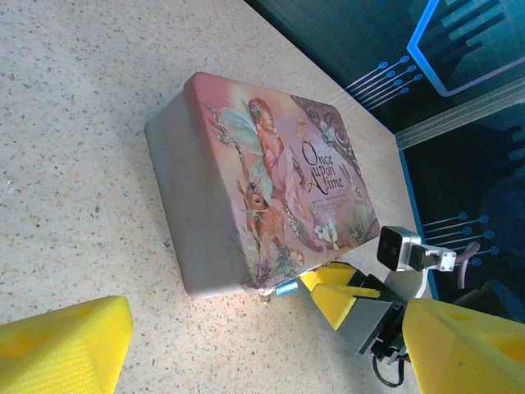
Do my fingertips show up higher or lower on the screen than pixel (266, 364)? higher
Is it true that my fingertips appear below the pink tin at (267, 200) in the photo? yes
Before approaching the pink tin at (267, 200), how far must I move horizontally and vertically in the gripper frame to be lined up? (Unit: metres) 0.001 to the left / 0.049 down
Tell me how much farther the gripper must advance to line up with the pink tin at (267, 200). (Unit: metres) 0.164
